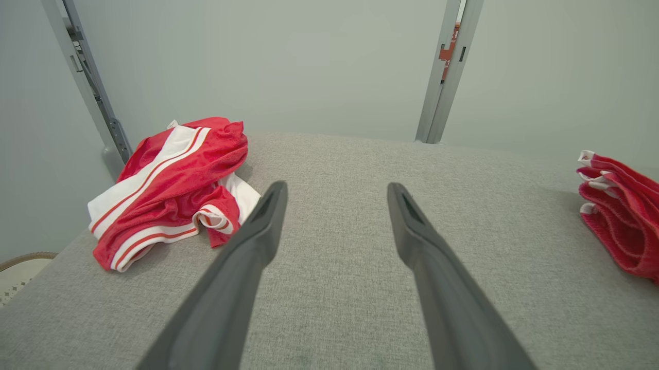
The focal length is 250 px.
Which is at a greater distance from the camera, pixel (366, 182) or pixel (180, 44)?
Pixel (180, 44).
So is the metal post at (446, 77) further from the camera than 1.2 metres, would you say? True or false?
False.
As seen in the photo, which lies farther from the camera: pixel (76, 270) or the pale wall at (309, 61)?
The pale wall at (309, 61).
the depth at pixel (234, 112) (metres)?
~0.754 metres.
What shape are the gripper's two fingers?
Long and tapered
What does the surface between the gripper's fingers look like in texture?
It has a fine, speckled, fabric-like texture.
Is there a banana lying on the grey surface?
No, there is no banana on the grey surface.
